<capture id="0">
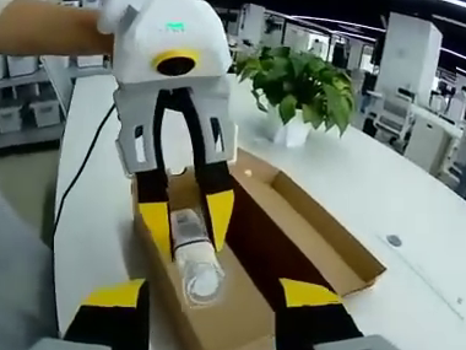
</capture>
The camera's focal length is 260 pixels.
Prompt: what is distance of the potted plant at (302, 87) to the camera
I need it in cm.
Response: Roughly 65.5 centimeters.

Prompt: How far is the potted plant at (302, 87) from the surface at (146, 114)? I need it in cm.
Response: Roughly 57.7 centimeters.

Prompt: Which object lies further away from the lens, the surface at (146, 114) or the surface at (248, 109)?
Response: The surface at (248, 109).

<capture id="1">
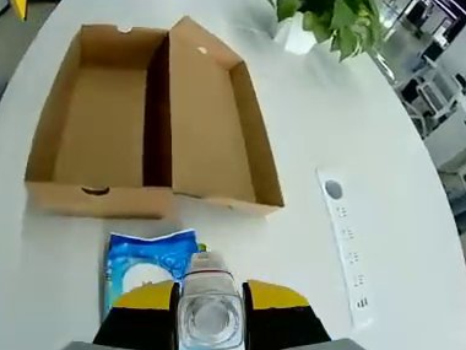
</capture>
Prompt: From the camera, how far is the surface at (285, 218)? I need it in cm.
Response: Roughly 38.2 centimeters.

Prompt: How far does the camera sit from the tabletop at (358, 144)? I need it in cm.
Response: Roughly 55.6 centimeters.

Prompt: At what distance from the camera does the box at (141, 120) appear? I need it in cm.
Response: Roughly 37.3 centimeters.

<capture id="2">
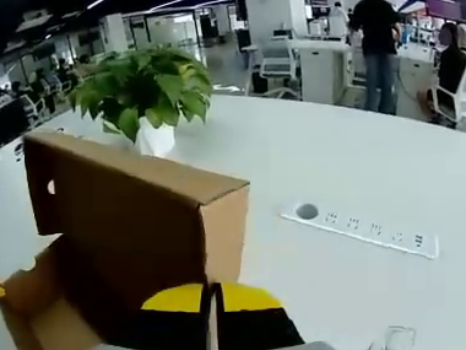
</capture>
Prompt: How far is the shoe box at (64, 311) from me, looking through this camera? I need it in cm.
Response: Roughly 29.0 centimeters.

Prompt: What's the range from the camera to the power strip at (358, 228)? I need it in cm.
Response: Roughly 39.3 centimeters.

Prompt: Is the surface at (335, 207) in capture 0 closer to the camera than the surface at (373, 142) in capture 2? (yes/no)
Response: Yes.

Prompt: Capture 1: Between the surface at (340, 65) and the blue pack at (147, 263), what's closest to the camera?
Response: The blue pack at (147, 263).

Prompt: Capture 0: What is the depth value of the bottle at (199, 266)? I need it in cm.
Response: Roughly 14.9 centimeters.

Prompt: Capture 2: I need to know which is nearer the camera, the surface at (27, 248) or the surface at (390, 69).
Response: The surface at (27, 248).

